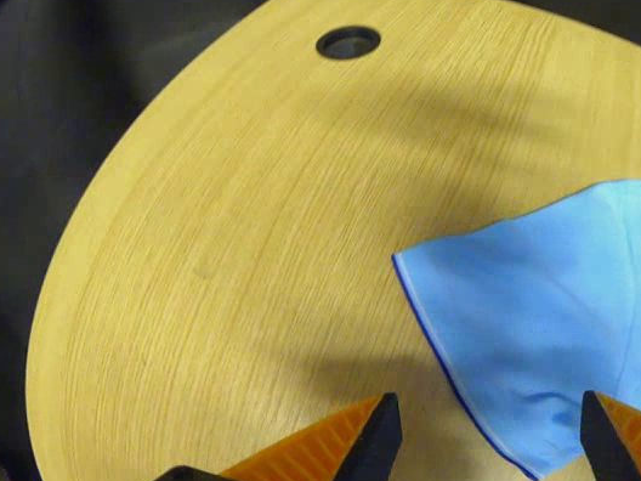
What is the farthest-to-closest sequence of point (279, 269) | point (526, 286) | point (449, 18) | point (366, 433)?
point (449, 18), point (279, 269), point (526, 286), point (366, 433)

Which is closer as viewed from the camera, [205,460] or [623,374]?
[623,374]

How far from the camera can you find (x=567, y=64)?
0.242m

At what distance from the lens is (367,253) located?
8.48 inches

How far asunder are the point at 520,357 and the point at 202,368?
0.179 m

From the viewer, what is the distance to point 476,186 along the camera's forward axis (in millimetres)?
216

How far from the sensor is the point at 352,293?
0.209 meters

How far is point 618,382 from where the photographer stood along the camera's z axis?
0.480 ft

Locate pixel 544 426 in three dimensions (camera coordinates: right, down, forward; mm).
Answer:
(102, 109, 150)

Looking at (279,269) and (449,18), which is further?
(449,18)

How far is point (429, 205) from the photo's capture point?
0.218m

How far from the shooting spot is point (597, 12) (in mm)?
237

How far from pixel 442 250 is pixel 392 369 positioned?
77mm

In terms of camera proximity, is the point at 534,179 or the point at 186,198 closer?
the point at 534,179

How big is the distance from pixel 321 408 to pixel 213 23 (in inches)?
17.80

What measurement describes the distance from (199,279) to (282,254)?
0.058 m

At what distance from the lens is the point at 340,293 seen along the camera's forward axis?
0.210 m

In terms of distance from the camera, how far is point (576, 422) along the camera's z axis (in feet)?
0.476

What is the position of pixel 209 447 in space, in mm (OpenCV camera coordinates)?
(-81, 129, 195)

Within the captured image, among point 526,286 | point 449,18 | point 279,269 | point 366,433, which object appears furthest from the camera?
point 449,18

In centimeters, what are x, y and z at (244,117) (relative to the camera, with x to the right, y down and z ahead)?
(-6.5, -10.1, 27.9)

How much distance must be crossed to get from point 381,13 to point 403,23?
29 millimetres

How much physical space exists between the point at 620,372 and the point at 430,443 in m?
0.113
